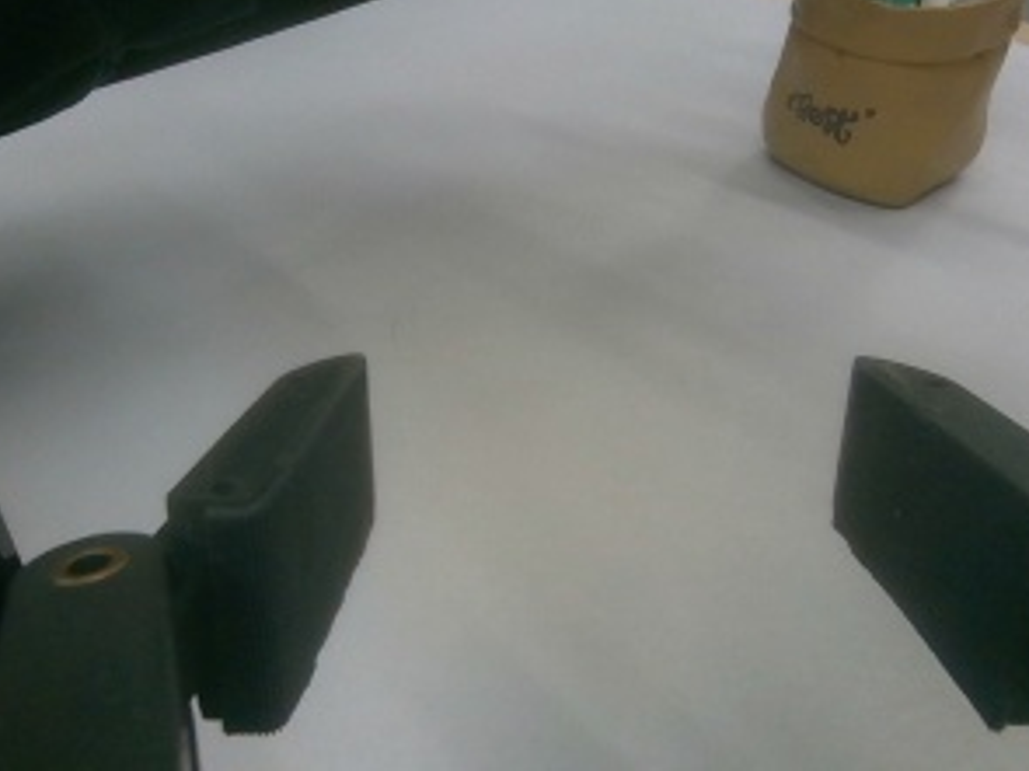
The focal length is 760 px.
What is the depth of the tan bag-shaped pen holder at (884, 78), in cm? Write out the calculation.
Physical size ~ 7.5 cm
Edges: (786, 45), (983, 104)
Apparent size = sqrt((983 - 786)**2 + (104 - 45)**2) = 206 px
Distance = focal length * physical size / apparent size = 760 * 7.5 / 206 = 27.7 cm
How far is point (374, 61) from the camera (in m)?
0.462
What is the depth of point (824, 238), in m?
0.288
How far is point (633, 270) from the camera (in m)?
0.282
